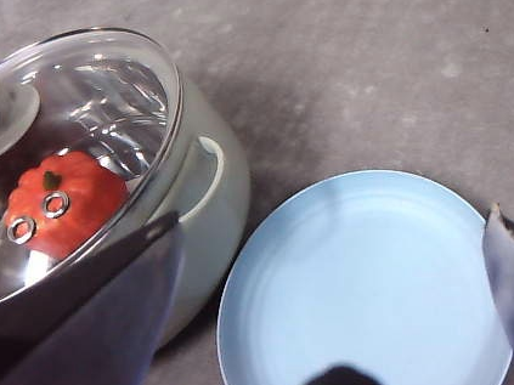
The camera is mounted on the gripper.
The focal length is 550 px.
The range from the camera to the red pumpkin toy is 0.380 meters.
